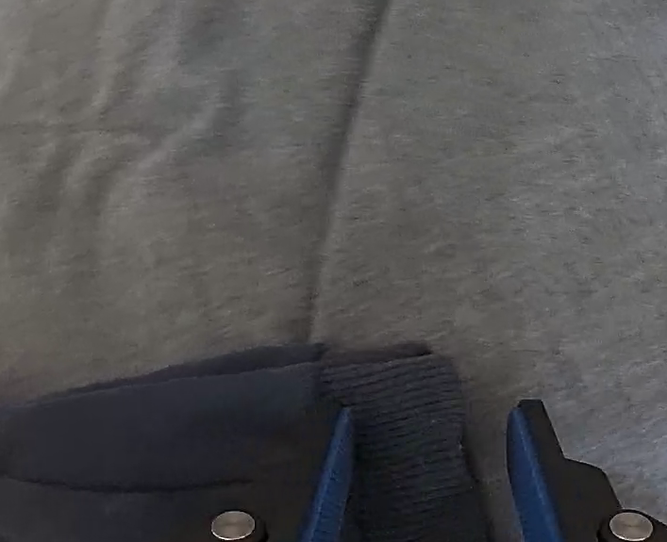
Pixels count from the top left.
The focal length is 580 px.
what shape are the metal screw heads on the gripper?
they're round.
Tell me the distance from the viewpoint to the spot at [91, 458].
0.151 m
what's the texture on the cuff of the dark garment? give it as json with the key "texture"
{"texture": "ribbed"}
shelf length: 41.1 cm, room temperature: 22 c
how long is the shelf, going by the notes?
41.1 cm
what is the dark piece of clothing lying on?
it's lying on a grey fabric surface.
